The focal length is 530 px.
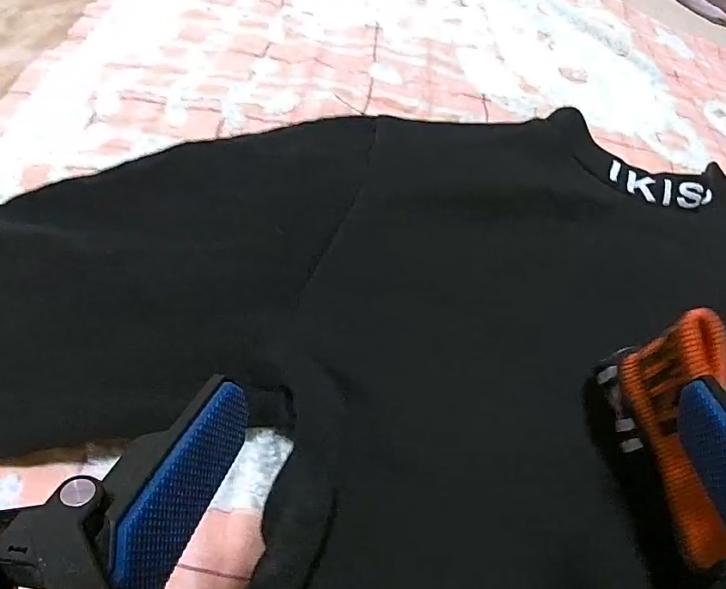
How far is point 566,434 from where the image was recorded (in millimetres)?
205

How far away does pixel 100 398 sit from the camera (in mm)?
173

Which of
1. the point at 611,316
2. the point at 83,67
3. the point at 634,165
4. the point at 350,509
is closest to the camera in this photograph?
the point at 350,509

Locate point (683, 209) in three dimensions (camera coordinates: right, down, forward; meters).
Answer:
(0.210, -0.054, 0.300)

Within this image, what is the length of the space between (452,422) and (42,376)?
0.16 meters

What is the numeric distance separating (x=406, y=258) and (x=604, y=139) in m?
0.22

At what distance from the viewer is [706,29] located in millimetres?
582

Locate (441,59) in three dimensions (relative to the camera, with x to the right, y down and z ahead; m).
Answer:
(0.053, -0.171, 0.357)

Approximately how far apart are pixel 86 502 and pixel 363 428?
126 mm

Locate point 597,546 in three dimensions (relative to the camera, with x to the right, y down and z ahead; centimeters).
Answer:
(8.8, 10.4, 18.0)

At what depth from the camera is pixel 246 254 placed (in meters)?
0.22

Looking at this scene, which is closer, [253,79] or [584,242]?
[584,242]

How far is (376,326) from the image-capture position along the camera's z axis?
0.21 metres

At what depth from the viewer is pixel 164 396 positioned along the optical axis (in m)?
0.18

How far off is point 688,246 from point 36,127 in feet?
1.31

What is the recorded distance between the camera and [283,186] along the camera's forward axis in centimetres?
24.1

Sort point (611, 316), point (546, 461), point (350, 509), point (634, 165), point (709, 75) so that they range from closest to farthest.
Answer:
point (350, 509)
point (546, 461)
point (611, 316)
point (634, 165)
point (709, 75)

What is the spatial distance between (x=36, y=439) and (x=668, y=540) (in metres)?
0.25

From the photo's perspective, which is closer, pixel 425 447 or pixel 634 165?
pixel 425 447

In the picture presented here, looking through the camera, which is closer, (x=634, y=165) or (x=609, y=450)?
(x=609, y=450)

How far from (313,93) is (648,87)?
316mm

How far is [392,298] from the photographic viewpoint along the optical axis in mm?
222

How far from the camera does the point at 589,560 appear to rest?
0.18 metres
